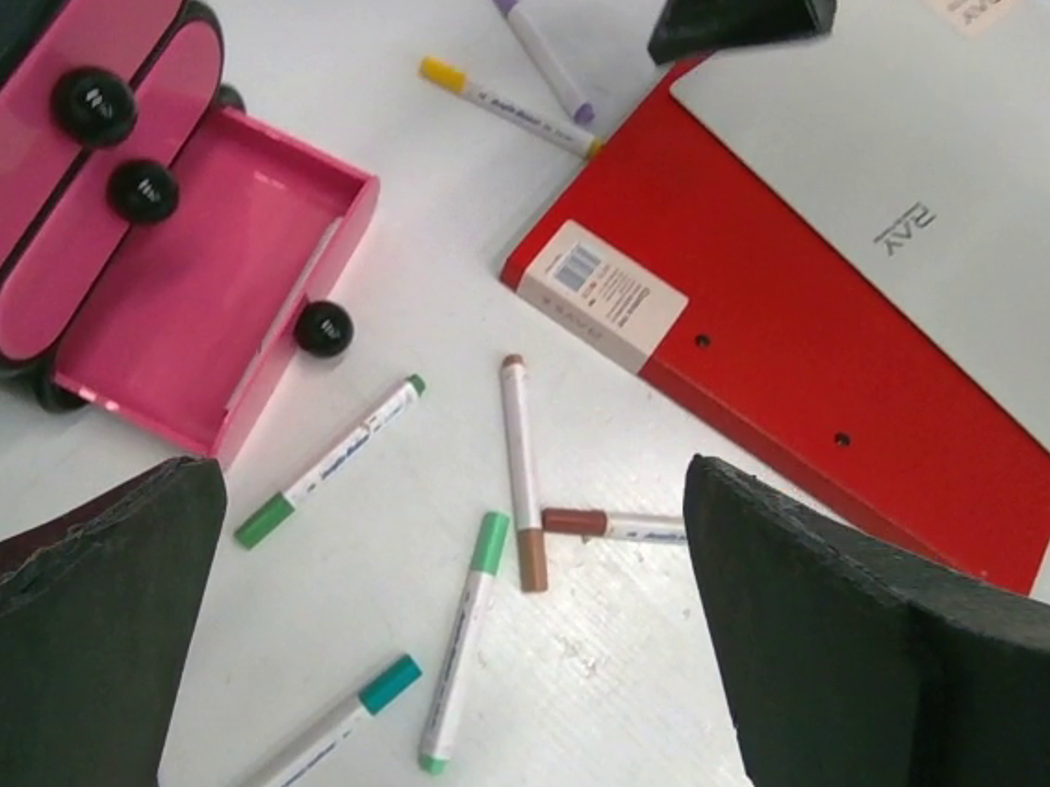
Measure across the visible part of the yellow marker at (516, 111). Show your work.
Physical size ~ 12.3 cm
Opposite edges: (420, 64), (598, 151)
Apparent size = sqrt((598 - 420)**2 + (151 - 64)**2) = 198 px
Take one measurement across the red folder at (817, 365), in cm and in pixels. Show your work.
Physical size ~ 31.0 cm
Opposite edges: (586, 166), (1041, 558)
Apparent size = sqrt((1041 - 586)**2 + (558 - 166)**2) = 601 px
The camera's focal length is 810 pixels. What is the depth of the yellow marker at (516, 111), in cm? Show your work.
Distance from the camera = focal length * physical size / apparent size = 810 * 12.3 / 198 = 50.3 cm
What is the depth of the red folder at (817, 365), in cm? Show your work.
Distance from the camera = focal length * physical size / apparent size = 810 * 31.0 / 601 = 41.8 cm
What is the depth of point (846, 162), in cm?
47.2
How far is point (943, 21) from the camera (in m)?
0.509
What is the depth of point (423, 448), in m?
0.420
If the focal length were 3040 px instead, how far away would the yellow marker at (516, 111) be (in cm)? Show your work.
Distance from the camera = focal length * physical size / apparent size = 3040 * 12.3 / 198 = 188.8 cm
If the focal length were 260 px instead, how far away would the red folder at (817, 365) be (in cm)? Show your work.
Distance from the camera = focal length * physical size / apparent size = 260 * 31.0 / 601 = 13.4 cm
